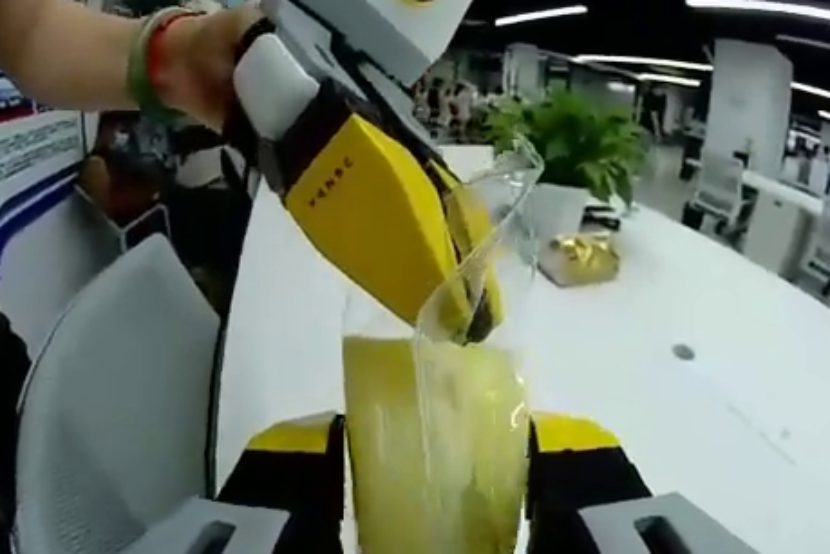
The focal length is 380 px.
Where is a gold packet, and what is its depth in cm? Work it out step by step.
Position in the image: (581, 259)
Edge pixels: (579, 234), (579, 285)
Size in the image = 285 - 234 = 51 px
True size ≈ 8.9 cm
Depth = focal length · true size / size in the image = 380 · 8.9 / 51 = 66.3 cm
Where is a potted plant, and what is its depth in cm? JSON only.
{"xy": [588, 138], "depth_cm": 69.7}
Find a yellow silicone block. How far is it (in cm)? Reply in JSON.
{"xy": [440, 482], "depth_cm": 7.3}
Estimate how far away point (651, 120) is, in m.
4.59
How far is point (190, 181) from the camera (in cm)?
106.0
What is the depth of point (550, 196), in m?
0.76
